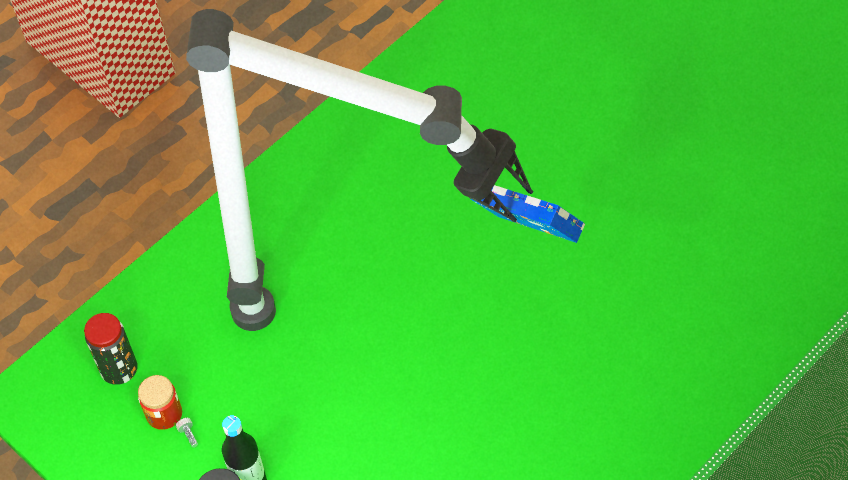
Verify: width of the jar at (159, 402) > 0.1 meters? Return a boolean.
=> false
Give the depth of the bolt at (185, 428) relative to the camera. [meters] Reply in plain English.
=> 3.00 meters, roughly.
the depth at the jar at (159, 402) (meters)? Reply in plain English.
=> That's 2.95 meters.
